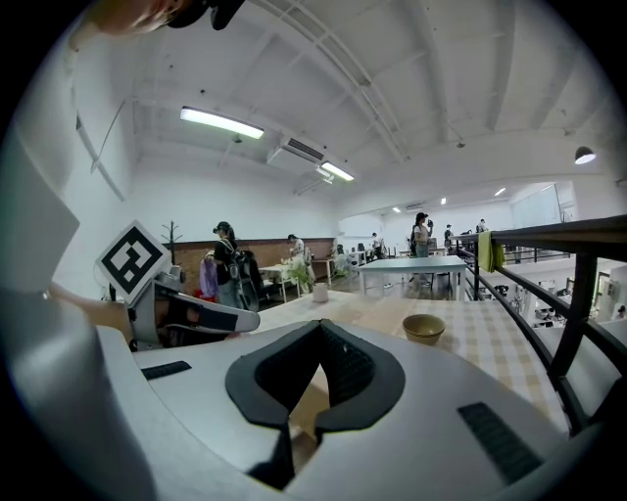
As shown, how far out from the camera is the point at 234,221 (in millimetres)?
2867

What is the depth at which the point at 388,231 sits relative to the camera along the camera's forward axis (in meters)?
6.044

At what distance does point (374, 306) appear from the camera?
628 millimetres

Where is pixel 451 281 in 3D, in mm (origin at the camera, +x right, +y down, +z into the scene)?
(2408, 563, 2188)

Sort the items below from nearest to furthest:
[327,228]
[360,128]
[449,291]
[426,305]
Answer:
[426,305], [449,291], [360,128], [327,228]

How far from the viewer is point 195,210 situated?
230.1 cm

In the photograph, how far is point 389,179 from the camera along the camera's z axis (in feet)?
12.843

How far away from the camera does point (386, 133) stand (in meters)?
2.476

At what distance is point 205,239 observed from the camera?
95.75 inches

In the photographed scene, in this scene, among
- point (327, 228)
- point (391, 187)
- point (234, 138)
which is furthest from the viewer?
point (327, 228)

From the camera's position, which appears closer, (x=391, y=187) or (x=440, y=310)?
(x=440, y=310)

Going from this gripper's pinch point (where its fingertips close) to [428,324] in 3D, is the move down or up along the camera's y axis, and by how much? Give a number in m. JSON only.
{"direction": "down", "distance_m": 0.166}

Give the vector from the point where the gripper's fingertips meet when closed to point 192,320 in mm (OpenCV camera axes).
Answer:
(-123, 18, 8)

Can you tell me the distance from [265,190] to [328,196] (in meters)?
2.403

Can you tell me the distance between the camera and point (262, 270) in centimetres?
291.2

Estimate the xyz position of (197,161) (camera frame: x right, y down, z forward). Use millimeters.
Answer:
(-2502, -1812, 2231)

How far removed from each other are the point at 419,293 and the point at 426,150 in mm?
3787

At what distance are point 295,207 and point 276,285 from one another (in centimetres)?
232.2

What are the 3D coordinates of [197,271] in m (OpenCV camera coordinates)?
(-2.320, 0.391, 2.314)

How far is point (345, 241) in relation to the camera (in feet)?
18.569

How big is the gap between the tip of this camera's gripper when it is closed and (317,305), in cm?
66.3

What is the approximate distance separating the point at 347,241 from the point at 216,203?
4.536m

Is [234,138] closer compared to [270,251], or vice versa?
[234,138]

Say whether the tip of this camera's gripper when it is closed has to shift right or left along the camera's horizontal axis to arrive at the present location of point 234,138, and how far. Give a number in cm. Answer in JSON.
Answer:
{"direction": "left", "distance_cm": 130.7}

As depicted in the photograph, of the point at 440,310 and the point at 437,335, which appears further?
the point at 440,310

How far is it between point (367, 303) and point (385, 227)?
6.153 metres

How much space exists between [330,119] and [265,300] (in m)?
3.794
